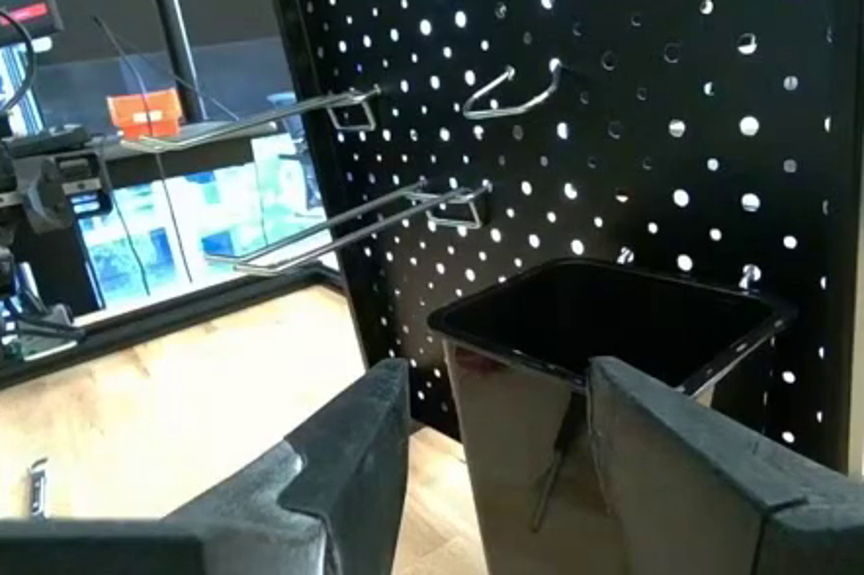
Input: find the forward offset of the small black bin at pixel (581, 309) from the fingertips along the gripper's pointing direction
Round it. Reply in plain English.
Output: About 14 centimetres along the axis.
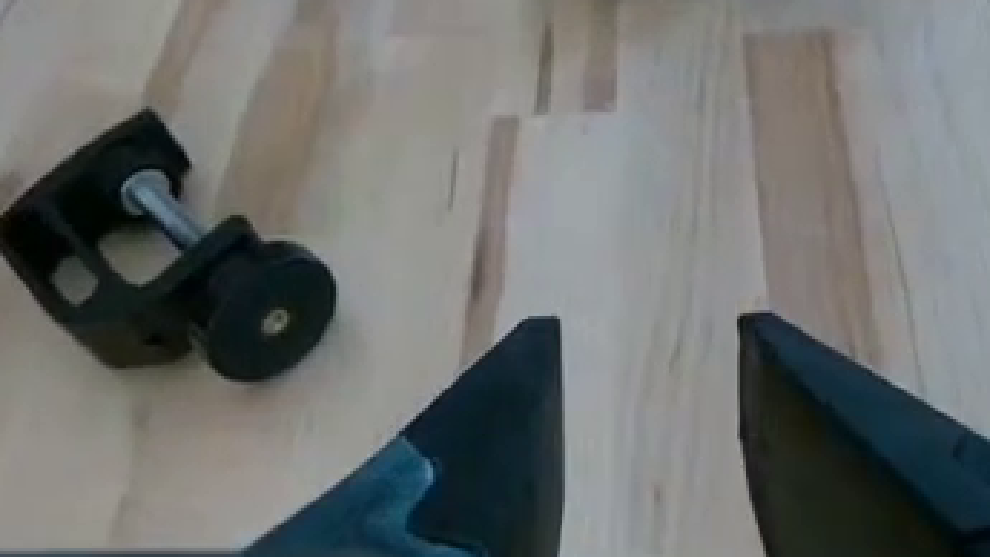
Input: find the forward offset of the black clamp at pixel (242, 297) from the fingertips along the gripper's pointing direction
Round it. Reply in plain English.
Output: About 13 centimetres along the axis.
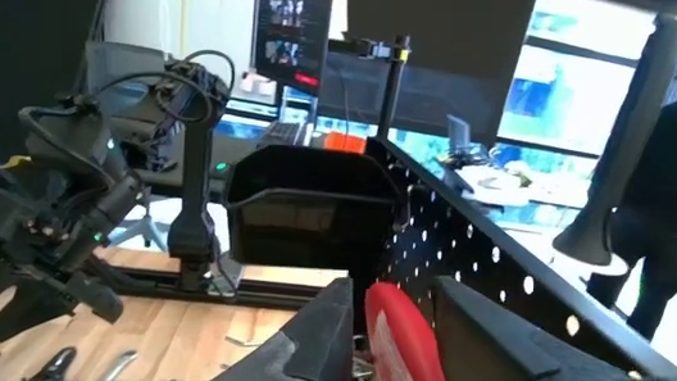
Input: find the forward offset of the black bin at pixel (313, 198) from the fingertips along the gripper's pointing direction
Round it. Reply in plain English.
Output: About 13 centimetres along the axis.
